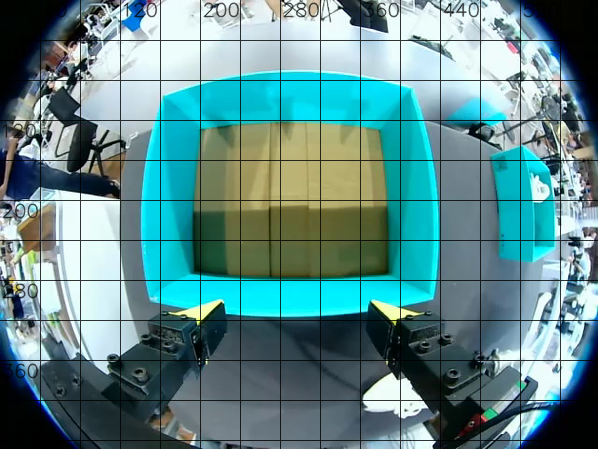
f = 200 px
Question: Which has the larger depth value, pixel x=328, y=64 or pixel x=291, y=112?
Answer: pixel x=328, y=64

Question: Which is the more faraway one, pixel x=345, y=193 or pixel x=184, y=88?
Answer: pixel x=345, y=193

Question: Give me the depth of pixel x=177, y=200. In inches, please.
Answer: 10.9 inches

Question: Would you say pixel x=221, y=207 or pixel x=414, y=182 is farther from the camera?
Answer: pixel x=221, y=207

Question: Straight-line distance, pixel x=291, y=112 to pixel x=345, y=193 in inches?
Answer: 6.7 inches

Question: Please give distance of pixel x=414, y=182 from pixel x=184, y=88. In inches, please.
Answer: 14.3 inches

